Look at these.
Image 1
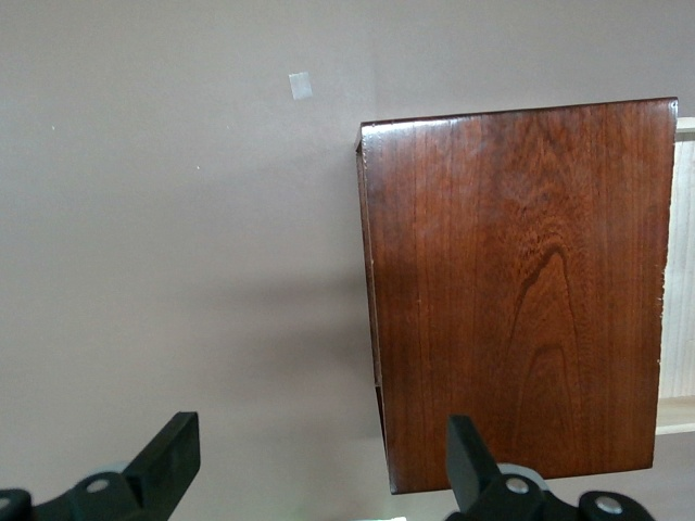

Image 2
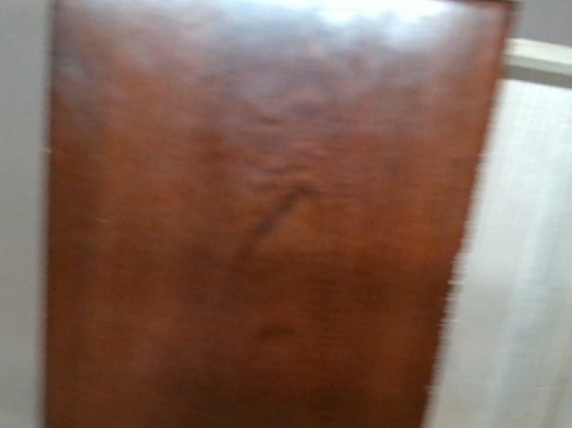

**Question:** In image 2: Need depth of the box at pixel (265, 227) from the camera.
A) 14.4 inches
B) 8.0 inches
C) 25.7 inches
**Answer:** A

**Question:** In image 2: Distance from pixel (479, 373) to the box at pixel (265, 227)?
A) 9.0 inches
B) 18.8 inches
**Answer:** A

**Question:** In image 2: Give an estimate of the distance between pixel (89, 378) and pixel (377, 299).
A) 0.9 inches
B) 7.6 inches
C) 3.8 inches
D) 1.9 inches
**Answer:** B

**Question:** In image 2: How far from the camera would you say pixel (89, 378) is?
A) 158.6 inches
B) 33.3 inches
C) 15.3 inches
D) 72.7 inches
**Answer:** C

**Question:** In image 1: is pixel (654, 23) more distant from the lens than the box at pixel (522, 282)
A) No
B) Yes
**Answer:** B

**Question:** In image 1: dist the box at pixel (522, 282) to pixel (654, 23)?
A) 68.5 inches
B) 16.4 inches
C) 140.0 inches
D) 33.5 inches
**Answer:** B

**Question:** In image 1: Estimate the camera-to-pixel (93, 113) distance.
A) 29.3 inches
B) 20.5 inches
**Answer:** B

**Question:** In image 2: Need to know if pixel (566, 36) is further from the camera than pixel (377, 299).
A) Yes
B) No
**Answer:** A

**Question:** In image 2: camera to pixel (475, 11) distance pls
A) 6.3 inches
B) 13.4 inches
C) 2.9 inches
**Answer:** B

